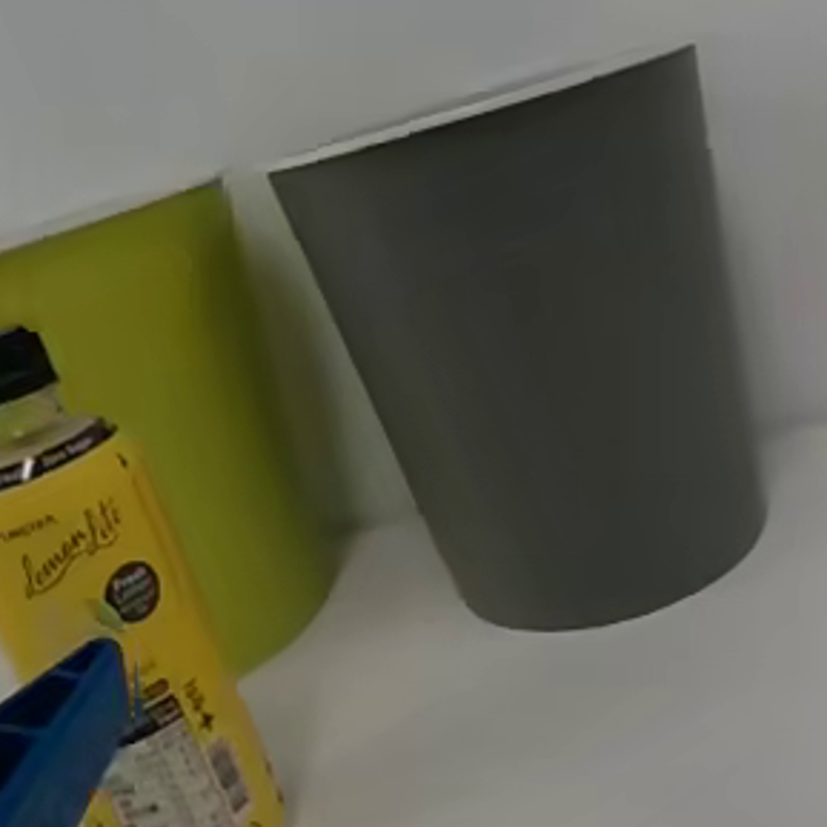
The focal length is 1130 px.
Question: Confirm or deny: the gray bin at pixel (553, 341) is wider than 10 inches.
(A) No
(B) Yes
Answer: (A)

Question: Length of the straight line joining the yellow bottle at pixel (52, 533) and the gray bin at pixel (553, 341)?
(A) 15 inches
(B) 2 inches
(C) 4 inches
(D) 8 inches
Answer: (D)

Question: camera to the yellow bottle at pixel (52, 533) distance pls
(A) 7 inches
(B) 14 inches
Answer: (B)

